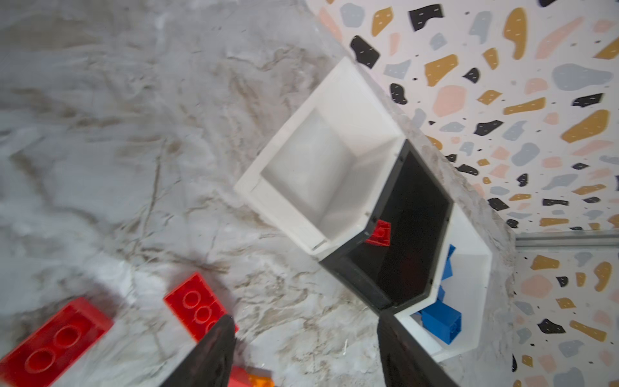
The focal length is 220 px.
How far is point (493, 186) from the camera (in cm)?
51.9
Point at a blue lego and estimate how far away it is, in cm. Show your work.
Pixel: (441, 319)
Edge pixels: (432, 333), (450, 307)
Span in the image = √((450 - 432)² + (333 - 307)²) = 32 px
Real span ≈ 4.3 cm
Depth = focal length × real span / span in the image = 220 × 4.3 / 32 = 29.6 cm
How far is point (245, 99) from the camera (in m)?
0.261
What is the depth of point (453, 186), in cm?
47.1
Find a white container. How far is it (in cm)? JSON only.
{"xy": [312, 182], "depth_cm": 29.0}
